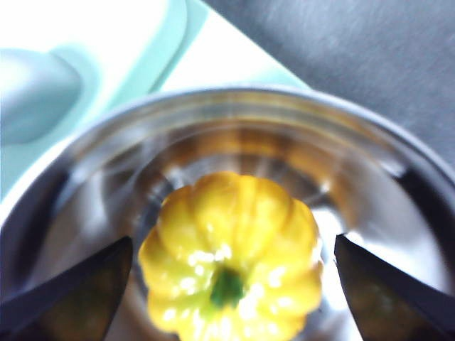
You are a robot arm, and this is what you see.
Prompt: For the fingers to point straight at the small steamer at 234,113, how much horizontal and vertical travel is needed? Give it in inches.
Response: Left 0.0 inches, up 2.1 inches.

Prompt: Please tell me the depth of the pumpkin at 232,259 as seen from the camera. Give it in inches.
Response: 4.4 inches.

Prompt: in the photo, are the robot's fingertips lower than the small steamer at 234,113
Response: Yes.

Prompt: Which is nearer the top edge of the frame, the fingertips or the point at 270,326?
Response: The fingertips.

